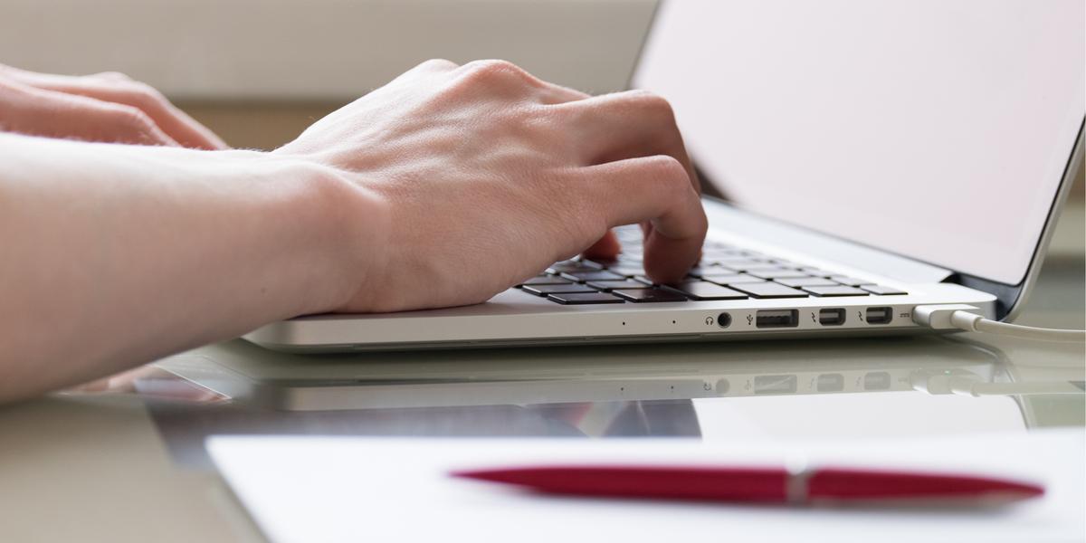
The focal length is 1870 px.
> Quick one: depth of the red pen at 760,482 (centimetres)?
37.7 centimetres.
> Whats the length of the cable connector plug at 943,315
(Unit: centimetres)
2.1 centimetres.
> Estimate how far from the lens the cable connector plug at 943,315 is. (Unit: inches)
21.5 inches.
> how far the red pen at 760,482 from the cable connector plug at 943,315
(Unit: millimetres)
187 millimetres.
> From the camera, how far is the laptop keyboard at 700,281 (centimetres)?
57.7 centimetres.
